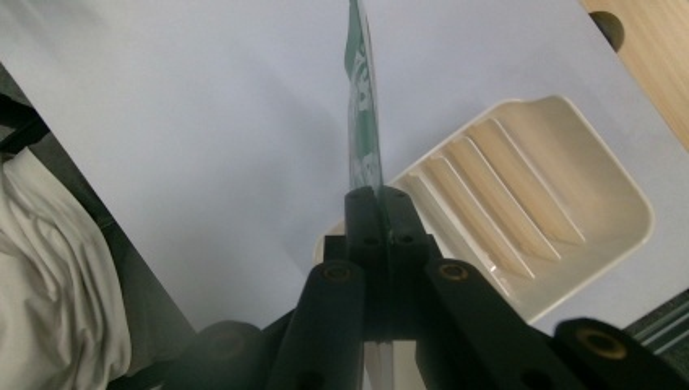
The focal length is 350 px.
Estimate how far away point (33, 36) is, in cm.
36.5
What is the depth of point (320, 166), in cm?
35.4
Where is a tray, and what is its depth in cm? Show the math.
Pixel: (600, 195)
Endpoints: (468, 124), (588, 282)
Apparent size = sqrt((588 - 468)**2 + (282 - 124)**2) = 198 px
Actual size ~ 15.0 cm
Depth = focal length * actual size / apparent size = 350 * 15.0 / 198 = 26.5 cm
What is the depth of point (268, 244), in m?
0.36
